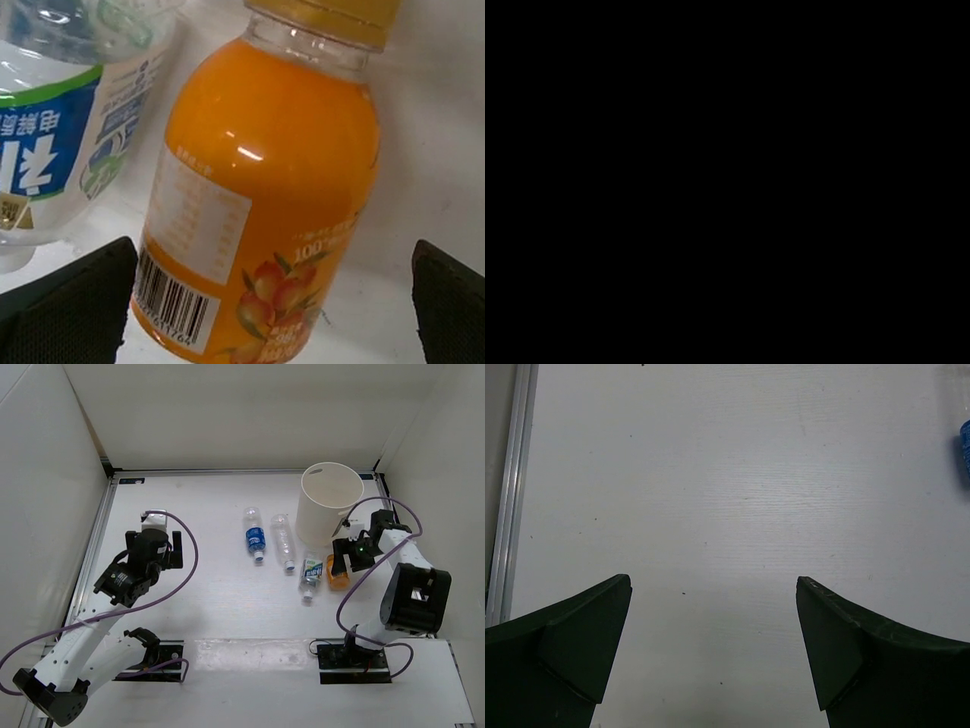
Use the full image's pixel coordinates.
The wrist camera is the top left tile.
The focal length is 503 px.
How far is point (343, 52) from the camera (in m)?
0.13
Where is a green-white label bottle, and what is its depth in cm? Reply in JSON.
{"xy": [5, 109], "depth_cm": 13.4}
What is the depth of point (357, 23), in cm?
12.3
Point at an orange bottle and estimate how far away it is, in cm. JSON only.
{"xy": [268, 186], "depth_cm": 12.4}
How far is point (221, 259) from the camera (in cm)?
13.1
